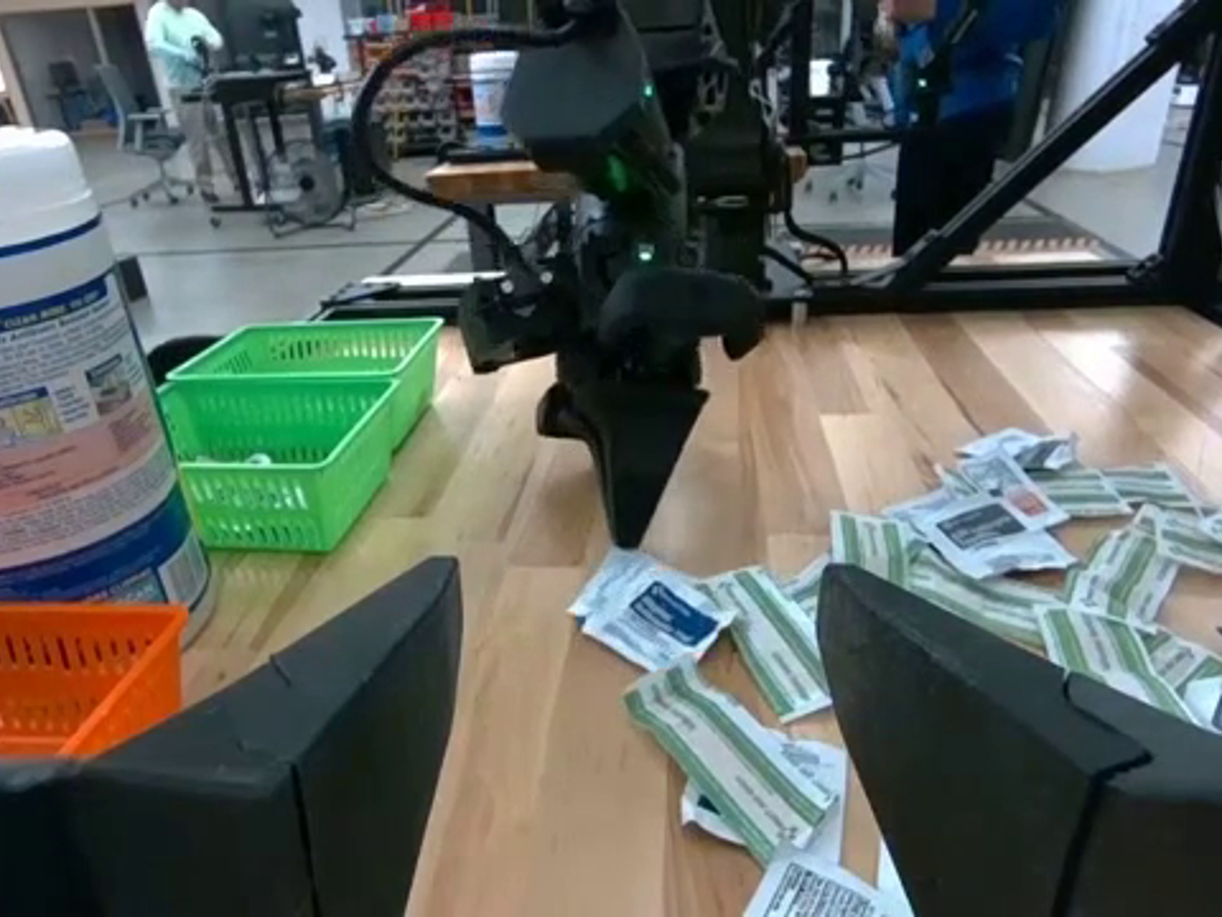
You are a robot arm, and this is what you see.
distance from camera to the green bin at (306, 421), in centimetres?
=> 52.0 centimetres
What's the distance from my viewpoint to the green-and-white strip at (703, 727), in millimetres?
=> 304 millimetres
